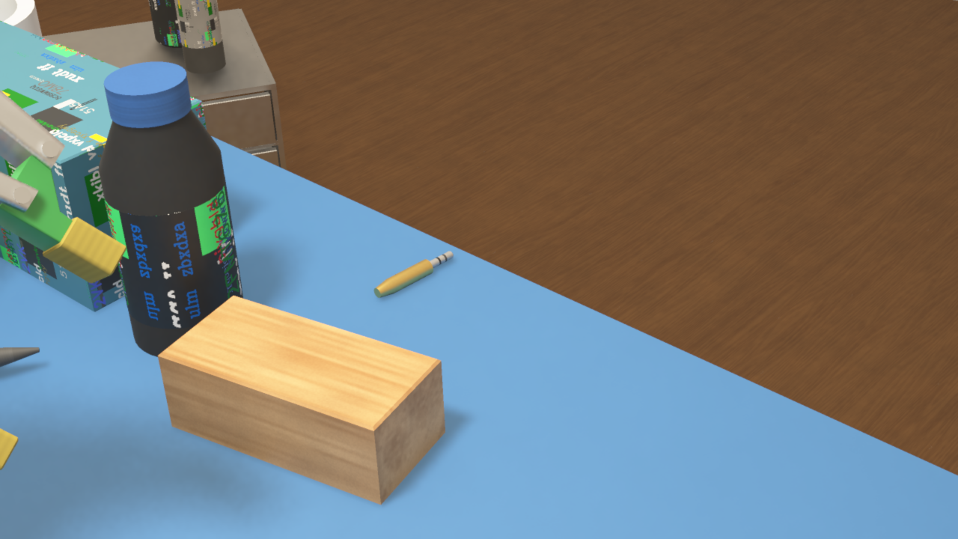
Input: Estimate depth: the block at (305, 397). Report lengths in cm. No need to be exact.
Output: 44 cm
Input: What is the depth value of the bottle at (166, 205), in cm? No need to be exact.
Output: 49 cm
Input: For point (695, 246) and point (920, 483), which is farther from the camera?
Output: Point (695, 246)
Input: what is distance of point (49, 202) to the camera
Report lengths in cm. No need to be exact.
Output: 35 cm
